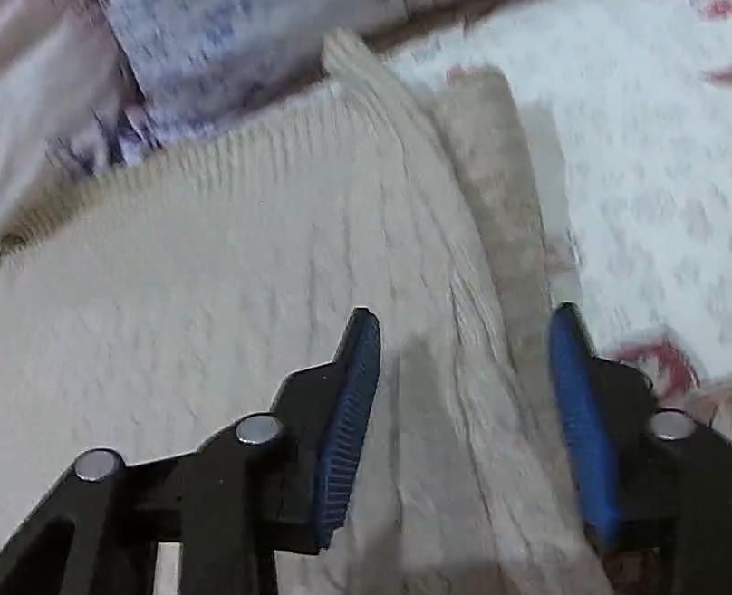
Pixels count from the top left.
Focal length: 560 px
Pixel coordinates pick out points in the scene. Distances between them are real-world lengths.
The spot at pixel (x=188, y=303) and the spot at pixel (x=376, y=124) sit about 10 cm from each other.
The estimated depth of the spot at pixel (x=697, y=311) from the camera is 13 cm.
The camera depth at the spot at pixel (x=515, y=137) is 17 cm.
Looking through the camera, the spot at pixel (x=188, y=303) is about 22 cm away.
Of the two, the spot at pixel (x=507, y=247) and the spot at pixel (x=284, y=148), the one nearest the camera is the spot at pixel (x=507, y=247).
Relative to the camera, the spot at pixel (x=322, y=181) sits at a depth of 21 cm.
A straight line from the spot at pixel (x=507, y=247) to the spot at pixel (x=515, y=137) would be 4 cm long.
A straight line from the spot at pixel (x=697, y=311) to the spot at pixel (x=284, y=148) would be 18 cm long.
